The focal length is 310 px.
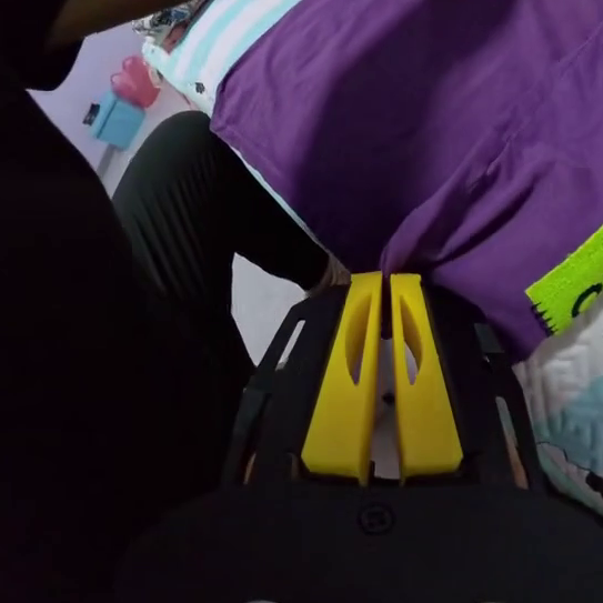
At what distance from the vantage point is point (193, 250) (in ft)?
1.362

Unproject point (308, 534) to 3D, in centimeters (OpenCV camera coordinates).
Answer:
(-0.1, 4.0, 4.6)

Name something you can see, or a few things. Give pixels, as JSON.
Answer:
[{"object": "purple short-sleeve shirt", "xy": [503, 69]}]

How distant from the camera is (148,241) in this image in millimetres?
401

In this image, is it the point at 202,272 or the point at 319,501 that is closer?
the point at 319,501

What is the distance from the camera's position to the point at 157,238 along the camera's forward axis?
40.2 centimetres

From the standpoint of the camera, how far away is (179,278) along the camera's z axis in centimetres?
39.9

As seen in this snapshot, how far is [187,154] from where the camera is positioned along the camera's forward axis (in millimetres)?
435

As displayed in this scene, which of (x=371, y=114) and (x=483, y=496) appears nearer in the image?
(x=483, y=496)

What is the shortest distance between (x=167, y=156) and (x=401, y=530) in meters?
0.520

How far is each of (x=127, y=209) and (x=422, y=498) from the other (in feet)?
1.630

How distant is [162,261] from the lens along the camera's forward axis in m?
0.396

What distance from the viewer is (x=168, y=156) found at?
437 millimetres

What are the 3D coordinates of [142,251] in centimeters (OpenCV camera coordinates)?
(-21.4, -6.1, 39.6)

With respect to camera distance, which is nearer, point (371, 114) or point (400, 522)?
point (400, 522)

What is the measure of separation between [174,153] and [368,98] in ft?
1.058

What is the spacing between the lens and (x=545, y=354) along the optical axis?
15.2cm

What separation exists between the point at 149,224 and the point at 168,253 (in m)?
0.053
